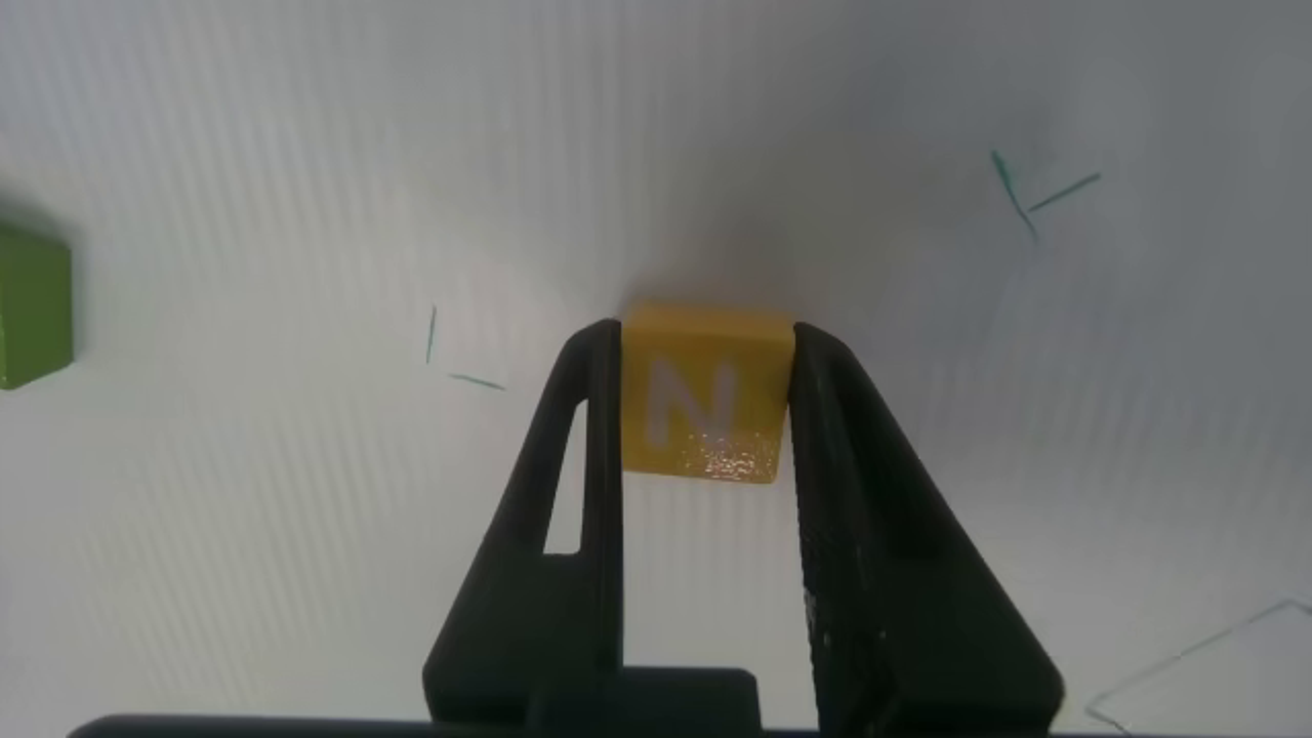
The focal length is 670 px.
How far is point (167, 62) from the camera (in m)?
0.122
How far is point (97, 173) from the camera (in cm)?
13.1
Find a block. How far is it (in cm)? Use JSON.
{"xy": [708, 355], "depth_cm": 11.8}
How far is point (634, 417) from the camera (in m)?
0.124
